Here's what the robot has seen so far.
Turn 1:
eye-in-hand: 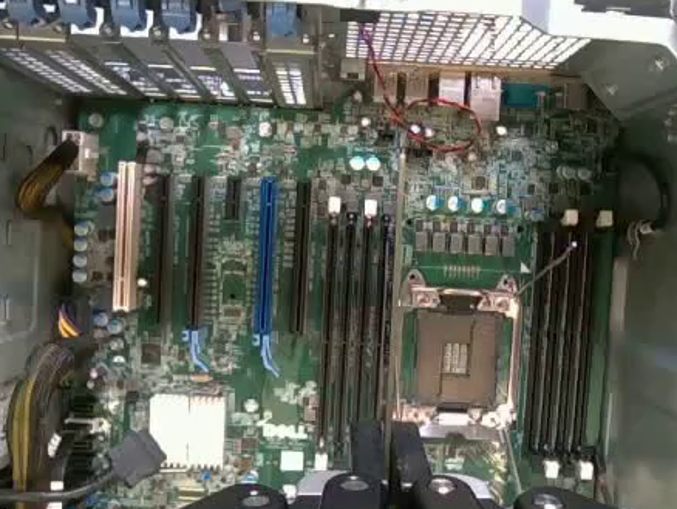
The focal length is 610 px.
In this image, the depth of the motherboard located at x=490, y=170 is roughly 36.2 centimeters.
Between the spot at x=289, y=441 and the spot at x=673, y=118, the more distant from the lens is the spot at x=289, y=441.
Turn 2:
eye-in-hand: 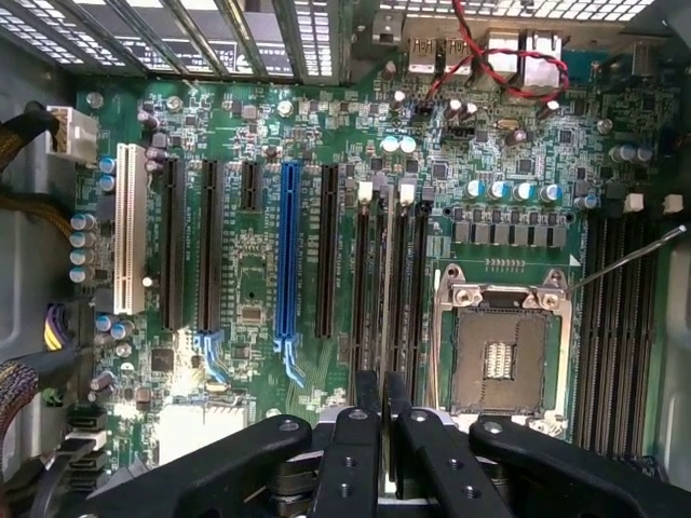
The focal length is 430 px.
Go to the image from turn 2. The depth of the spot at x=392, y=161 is 22.4 centimeters.
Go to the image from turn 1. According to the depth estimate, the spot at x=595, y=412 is 36.7 centimeters from the camera.
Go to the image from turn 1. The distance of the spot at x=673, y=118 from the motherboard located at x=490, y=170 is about 9.8 centimeters.
